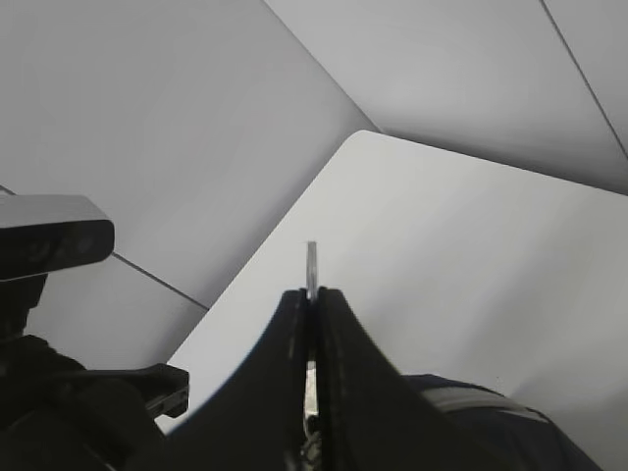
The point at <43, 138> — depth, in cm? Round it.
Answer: Approximately 59 centimetres.
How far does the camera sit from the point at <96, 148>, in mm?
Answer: Approximately 619 millimetres.
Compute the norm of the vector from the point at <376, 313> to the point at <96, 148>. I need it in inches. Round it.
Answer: Approximately 16 inches.
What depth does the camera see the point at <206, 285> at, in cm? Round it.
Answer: Approximately 74 centimetres.
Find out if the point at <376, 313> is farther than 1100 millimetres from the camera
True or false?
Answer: False.
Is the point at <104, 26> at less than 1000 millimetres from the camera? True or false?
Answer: True.
